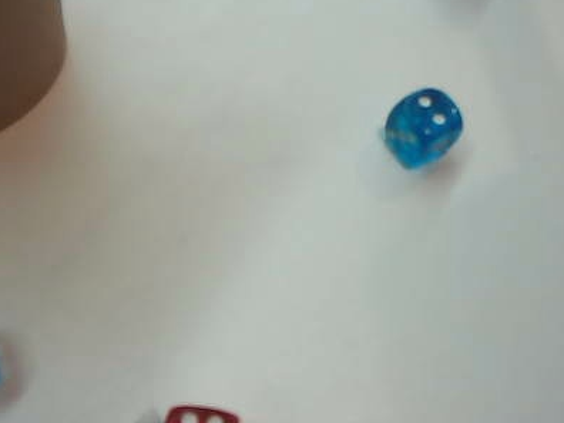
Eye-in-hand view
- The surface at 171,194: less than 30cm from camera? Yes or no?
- yes
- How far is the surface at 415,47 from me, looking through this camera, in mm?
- It's roughly 155mm from the lens.
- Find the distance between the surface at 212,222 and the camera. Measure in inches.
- Estimated at 5.0in.
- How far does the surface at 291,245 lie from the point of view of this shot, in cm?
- Somewhere near 12.8cm.
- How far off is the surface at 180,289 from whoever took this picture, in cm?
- It's roughly 12.1cm from the lens.
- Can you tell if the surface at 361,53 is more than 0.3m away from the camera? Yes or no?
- no
